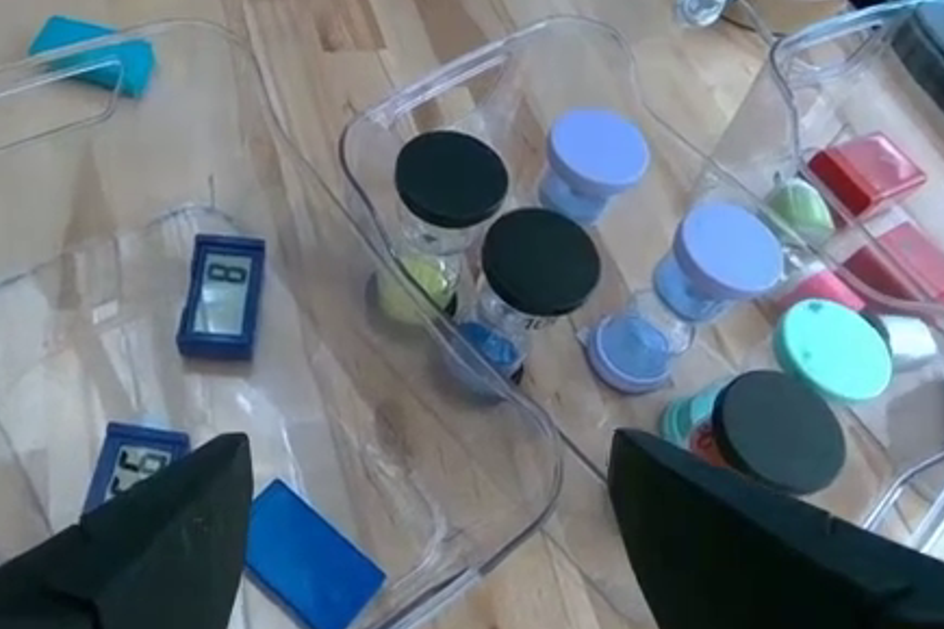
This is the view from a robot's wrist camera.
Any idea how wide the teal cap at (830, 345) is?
4.4cm.
